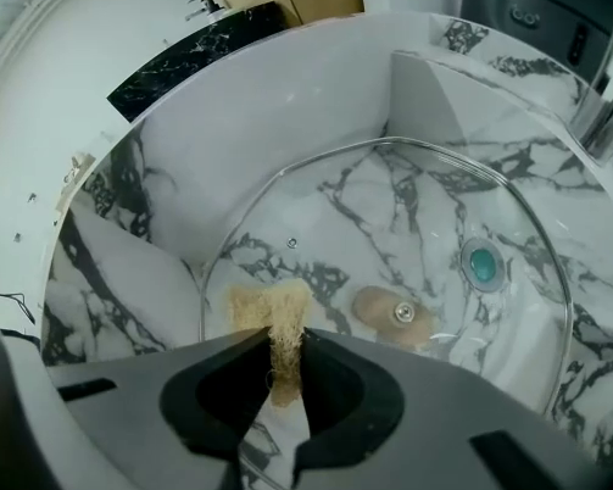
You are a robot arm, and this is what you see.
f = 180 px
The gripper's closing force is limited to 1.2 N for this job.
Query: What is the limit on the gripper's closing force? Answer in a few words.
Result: 1.2 N
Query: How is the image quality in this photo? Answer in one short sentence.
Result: The image is somewhat soft and grainy, with wide-angle distortion.
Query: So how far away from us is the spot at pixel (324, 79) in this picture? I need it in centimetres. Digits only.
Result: 12.7
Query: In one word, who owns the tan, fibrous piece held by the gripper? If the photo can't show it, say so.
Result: Unknown
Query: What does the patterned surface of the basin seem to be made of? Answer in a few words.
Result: Marble or a marble-look material
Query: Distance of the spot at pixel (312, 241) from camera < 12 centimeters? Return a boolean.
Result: false
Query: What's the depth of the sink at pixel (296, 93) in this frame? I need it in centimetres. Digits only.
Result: 12.6
